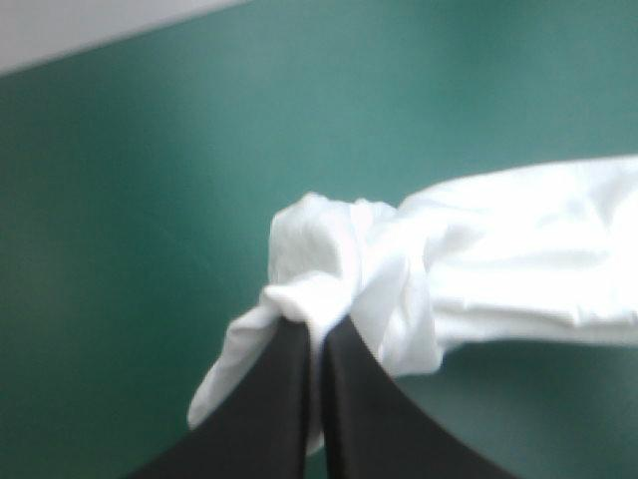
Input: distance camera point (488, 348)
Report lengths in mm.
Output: 409
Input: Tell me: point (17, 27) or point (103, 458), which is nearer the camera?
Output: point (103, 458)
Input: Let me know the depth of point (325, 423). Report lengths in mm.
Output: 104
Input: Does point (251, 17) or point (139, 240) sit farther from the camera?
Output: point (251, 17)
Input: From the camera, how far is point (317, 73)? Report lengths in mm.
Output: 545
